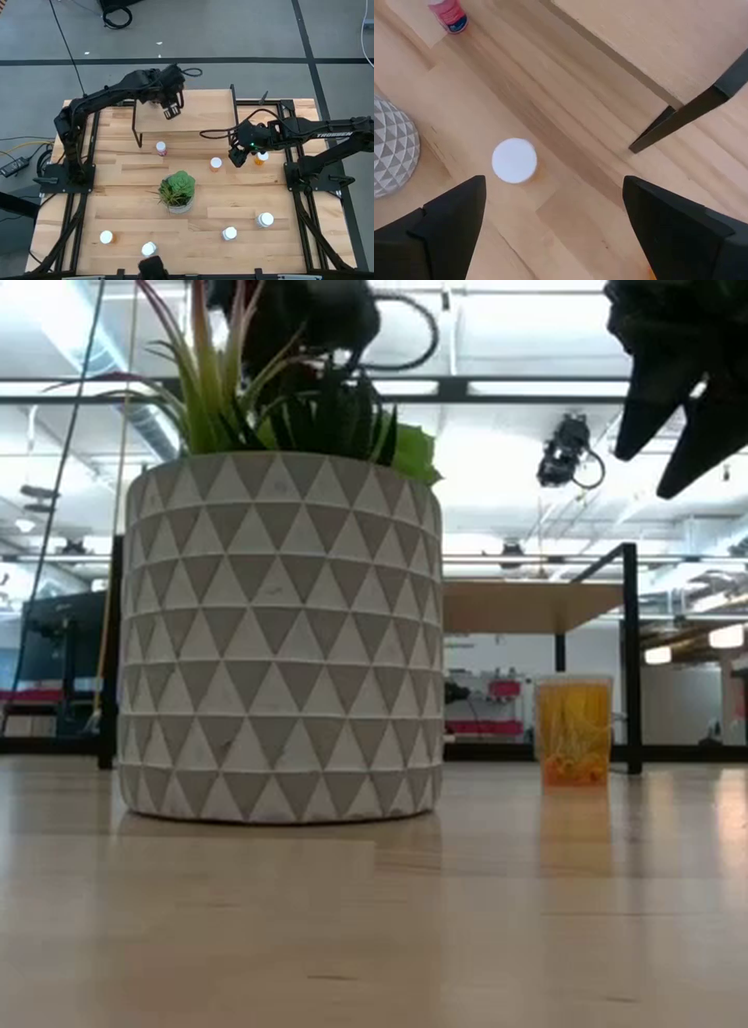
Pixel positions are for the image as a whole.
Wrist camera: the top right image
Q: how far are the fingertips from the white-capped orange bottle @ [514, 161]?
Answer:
Measured from the fingertips, the white-capped orange bottle @ [514, 161] is 142 millimeters away.
